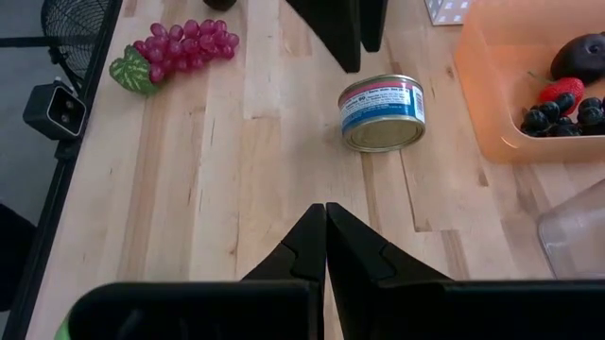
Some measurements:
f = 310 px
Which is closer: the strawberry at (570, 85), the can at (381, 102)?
the can

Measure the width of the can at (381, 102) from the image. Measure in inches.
3.0 inches

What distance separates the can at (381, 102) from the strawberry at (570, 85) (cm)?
23.1 centimeters

